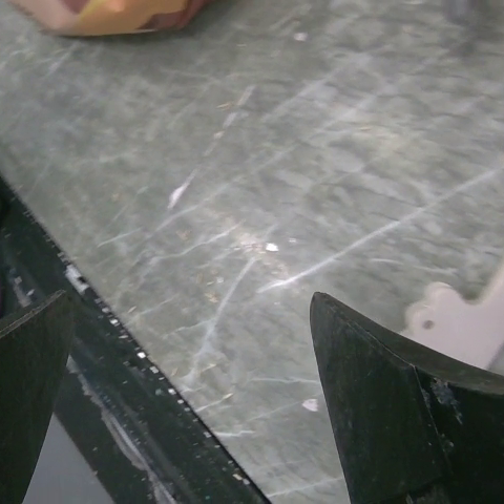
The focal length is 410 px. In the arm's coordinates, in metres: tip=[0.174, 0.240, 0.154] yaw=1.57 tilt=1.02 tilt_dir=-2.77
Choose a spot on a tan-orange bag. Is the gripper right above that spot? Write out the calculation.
Tan-orange bag: pixel (68, 21)
Going straight down, the gripper lands at: (311, 286)
Offset right in the picture ≈ -0.160 m
Offset up in the picture ≈ 0.194 m
Picture right, in the arm's axes = (cos(yaw), sin(yaw)) = (cos(1.57), sin(1.57)) = (0.001, 1.000)
Picture up, in the arm's axes = (-sin(yaw), cos(yaw)) = (-1.000, 0.001)
Move = offset right × picture right + offset up × picture up = -0.160 × (0.001, 1.000) + 0.194 × (-1.000, 0.001) = (-0.194, -0.160) m
New position = tip + move = (0.174, 0.240) + (-0.194, -0.160) = (-0.020, 0.080) m
Length of the move = √((-0.194)² + (-0.160)²) = 0.251 m
Lined up (within 0.02 m)? 0.251 ≥ 0.02, so no
